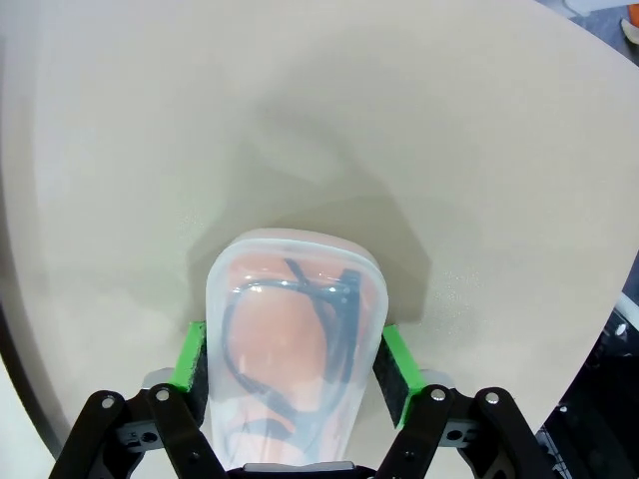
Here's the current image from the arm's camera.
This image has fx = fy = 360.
| the spot at pixel [615, 348] camera depth | 103 cm. |
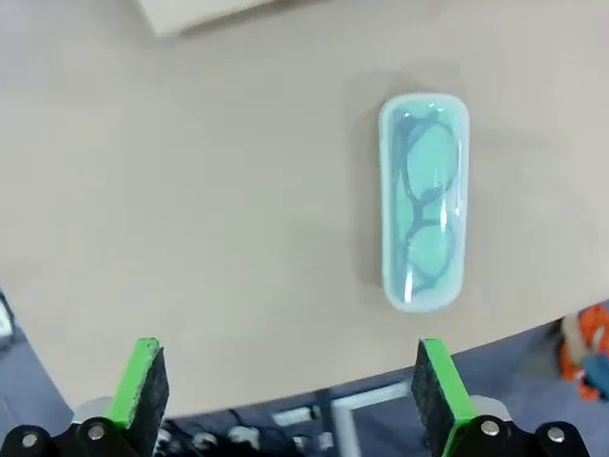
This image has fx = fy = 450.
| the spot at pixel [320, 254] camera depth | 34 cm. |
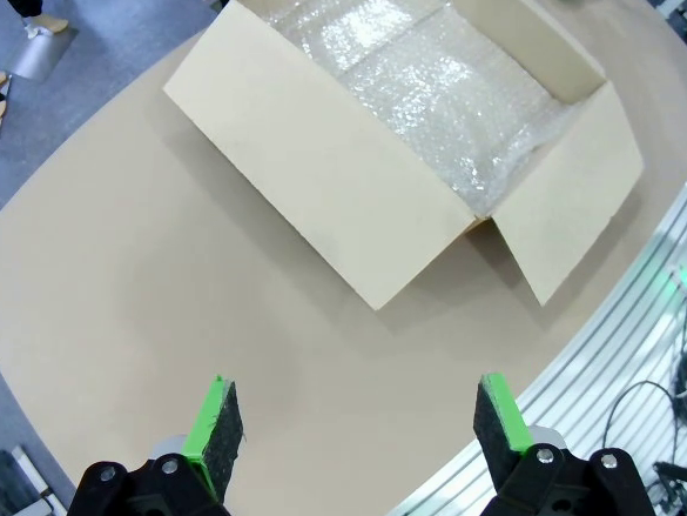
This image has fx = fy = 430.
| the spot at pixel [243, 410] camera depth | 42 cm. |
